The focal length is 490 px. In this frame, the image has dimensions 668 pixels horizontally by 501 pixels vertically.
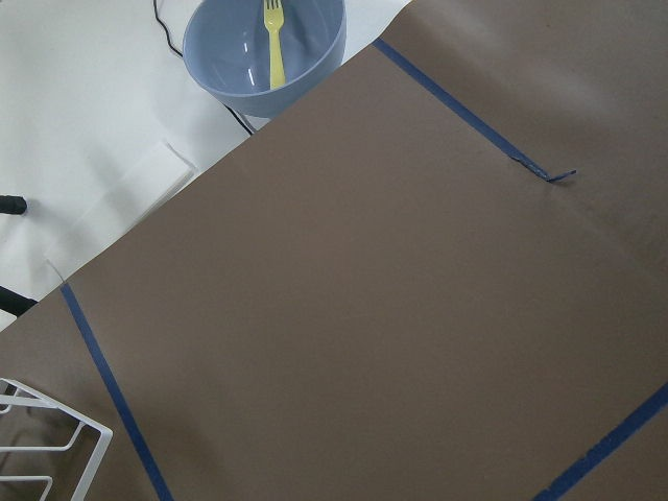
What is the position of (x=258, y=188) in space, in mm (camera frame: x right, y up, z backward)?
(-73, 62, -465)

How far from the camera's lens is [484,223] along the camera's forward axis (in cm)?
40.1

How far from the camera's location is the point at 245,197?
1.523 ft

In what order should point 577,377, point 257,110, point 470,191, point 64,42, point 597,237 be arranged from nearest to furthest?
point 577,377
point 597,237
point 470,191
point 257,110
point 64,42

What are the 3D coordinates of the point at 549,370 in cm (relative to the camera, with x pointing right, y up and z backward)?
(15.5, -8.4, -35.1)

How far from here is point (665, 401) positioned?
32.7 cm

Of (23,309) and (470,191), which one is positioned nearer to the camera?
(470,191)

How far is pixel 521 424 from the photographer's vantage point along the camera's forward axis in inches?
13.48

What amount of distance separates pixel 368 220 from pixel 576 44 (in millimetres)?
251

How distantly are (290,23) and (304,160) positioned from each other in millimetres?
250

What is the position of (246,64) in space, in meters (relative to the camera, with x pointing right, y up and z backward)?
(-0.110, 0.237, -0.608)

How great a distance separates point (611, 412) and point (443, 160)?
235 mm

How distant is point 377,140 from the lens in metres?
0.453

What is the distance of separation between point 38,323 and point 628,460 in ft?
1.669

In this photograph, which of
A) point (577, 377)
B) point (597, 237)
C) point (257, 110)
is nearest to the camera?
point (577, 377)

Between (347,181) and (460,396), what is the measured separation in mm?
209

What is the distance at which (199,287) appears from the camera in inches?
17.37

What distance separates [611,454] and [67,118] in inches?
30.00

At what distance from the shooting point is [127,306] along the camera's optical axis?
45.2 centimetres

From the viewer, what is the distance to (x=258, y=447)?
379 mm

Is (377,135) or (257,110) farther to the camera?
(257,110)

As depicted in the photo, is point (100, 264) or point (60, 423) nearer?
point (60, 423)

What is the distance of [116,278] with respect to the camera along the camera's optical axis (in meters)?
0.466
